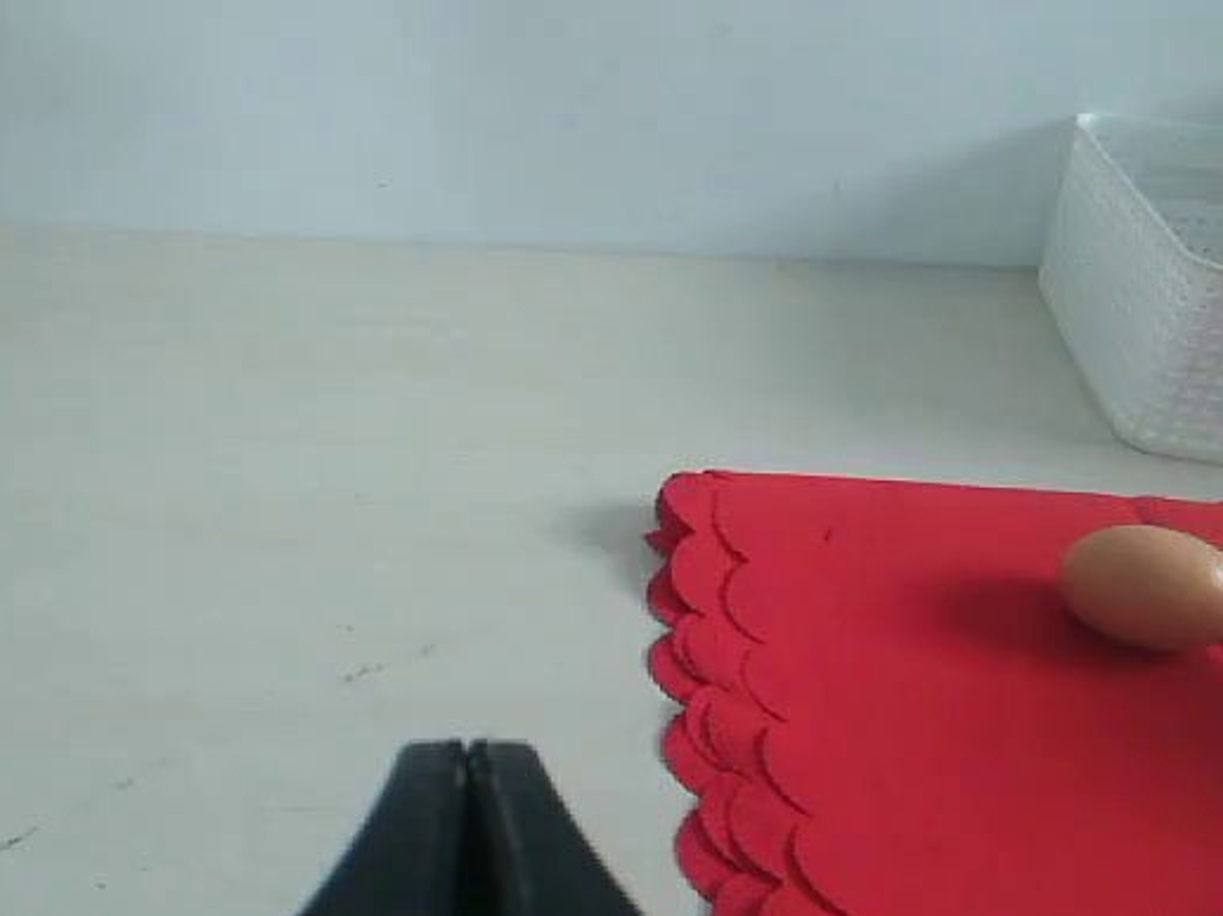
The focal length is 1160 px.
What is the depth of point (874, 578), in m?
0.415
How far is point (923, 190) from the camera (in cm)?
64.7
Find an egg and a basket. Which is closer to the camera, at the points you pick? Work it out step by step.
Egg: pixel (1143, 585), depth ~ 38.1 cm
Basket: pixel (1134, 266), depth ~ 49.6 cm
Depths: 38.1 < 49.6
Closer: egg
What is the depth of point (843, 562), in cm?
41.9
